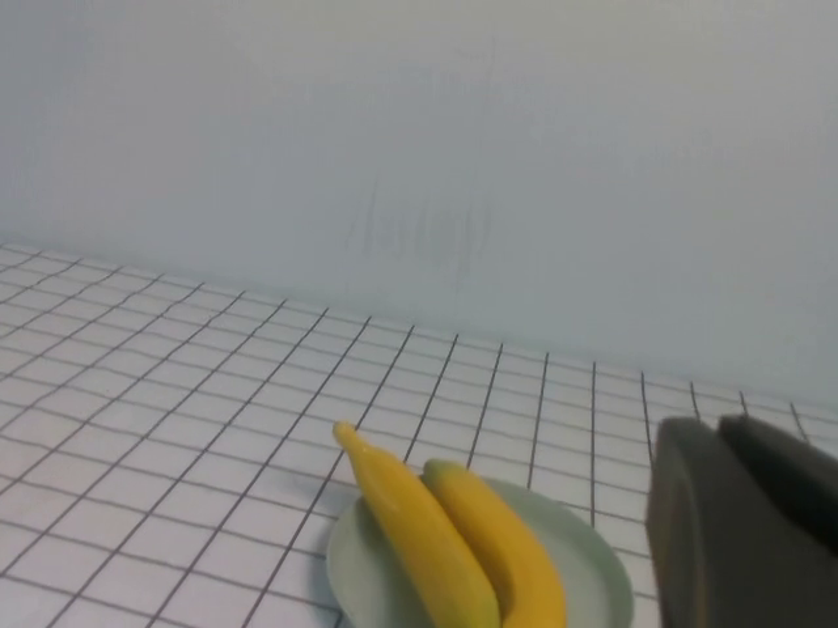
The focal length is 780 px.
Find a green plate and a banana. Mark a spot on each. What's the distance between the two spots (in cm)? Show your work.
Green plate: at (371, 585), depth ≈ 45.3 cm
Banana: at (452, 585), depth ≈ 40.2 cm
Difference in the image plane ≈ 4.7 cm
Depth difference = 45.3 − 40.2 = 5.1 cm
Total distance = √(difference in the image plane² + depth difference²) = √(4.7² + 5.1²) = 6.9 cm
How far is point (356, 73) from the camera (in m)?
0.689
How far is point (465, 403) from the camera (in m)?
0.654
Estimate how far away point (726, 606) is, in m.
0.069
